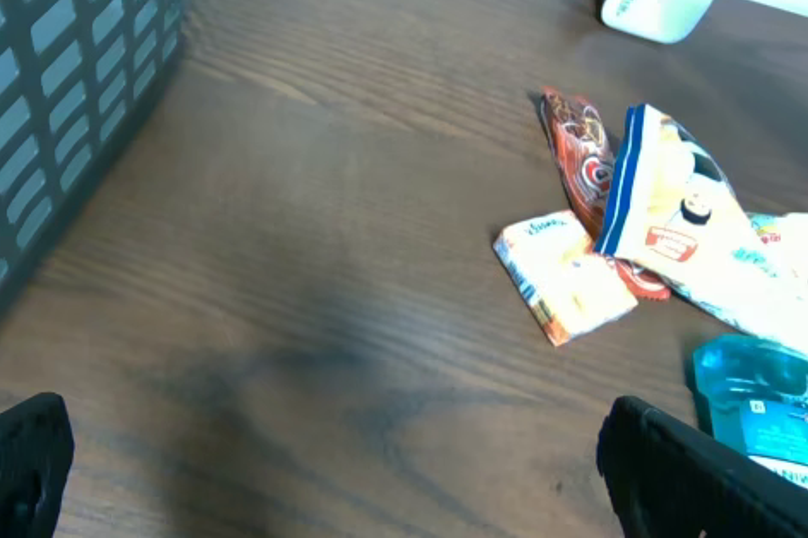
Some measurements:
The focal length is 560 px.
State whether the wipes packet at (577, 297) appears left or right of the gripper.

right

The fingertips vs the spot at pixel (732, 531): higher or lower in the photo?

higher

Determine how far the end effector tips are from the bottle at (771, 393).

33.1 centimetres

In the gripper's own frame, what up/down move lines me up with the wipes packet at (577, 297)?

down 10.5 centimetres

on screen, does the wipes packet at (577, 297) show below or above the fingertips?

above

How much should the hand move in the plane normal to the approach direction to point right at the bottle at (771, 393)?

right 24.7 centimetres, then down 14.5 centimetres

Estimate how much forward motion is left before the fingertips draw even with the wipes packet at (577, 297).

20.3 centimetres

